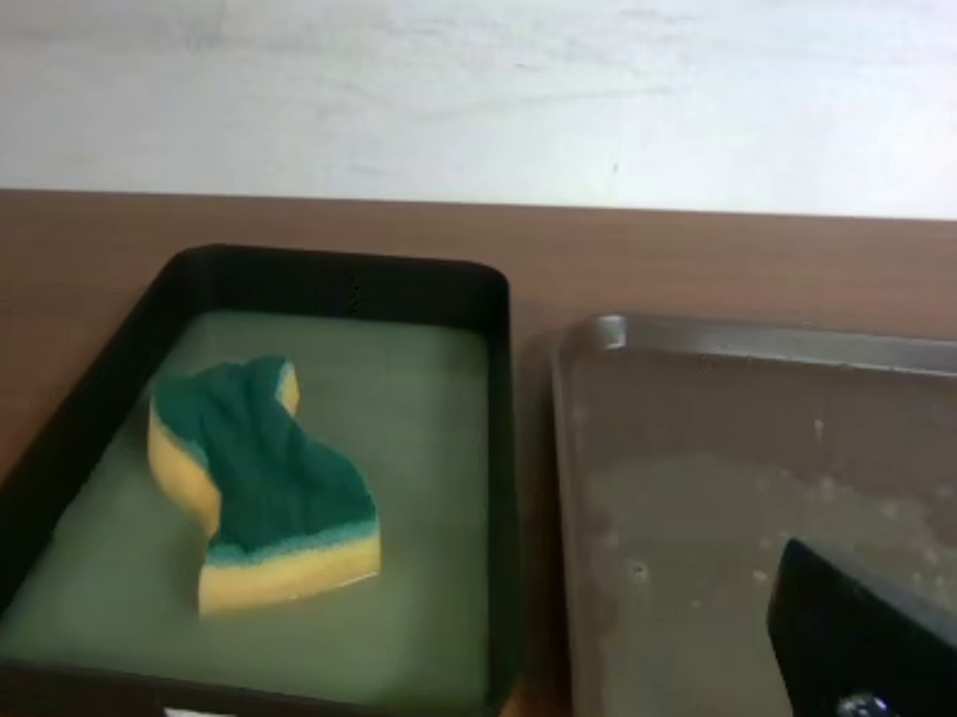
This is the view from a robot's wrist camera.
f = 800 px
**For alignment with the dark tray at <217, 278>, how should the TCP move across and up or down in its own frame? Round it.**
Left by 4in; down by 5in.

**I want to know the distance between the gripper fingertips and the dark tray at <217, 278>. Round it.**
15in.

